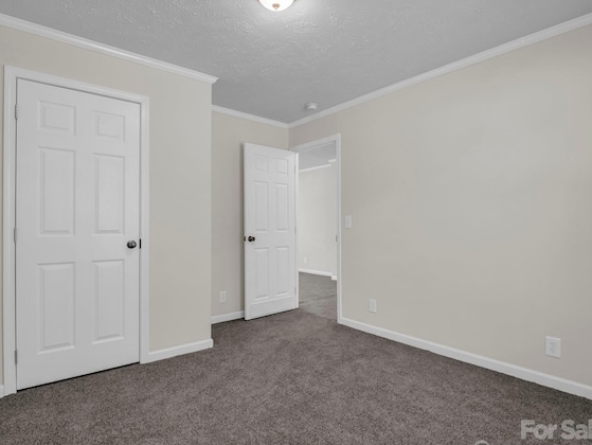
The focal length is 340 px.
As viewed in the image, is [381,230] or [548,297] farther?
[381,230]

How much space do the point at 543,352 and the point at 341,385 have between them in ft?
4.74

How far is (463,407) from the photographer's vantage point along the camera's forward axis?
213 cm

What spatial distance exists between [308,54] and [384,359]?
8.41 feet

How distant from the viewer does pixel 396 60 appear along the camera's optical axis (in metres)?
2.89

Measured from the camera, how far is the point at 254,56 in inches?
109

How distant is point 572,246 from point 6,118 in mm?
3849

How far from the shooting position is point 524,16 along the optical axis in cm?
228

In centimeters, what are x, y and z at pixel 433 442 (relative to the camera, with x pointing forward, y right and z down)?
(179, 72, 114)

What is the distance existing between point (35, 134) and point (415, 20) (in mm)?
2690

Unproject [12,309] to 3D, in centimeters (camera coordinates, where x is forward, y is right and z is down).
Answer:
(226, -189, 58)

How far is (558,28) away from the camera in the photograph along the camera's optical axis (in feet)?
7.83

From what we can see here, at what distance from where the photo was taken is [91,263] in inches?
101

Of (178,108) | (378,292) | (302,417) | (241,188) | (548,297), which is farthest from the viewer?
(241,188)

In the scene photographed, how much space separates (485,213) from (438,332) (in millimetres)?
1106

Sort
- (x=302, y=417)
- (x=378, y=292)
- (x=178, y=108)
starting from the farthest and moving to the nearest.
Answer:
(x=378, y=292)
(x=178, y=108)
(x=302, y=417)

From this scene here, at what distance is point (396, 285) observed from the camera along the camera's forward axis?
11.1 ft

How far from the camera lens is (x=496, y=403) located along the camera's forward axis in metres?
2.18

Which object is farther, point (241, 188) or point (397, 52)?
point (241, 188)

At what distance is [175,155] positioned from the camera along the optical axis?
298 centimetres

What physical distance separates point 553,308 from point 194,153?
9.96ft

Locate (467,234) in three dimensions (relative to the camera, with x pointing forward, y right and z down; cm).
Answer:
(287, 142, 10)

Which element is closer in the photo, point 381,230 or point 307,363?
point 307,363
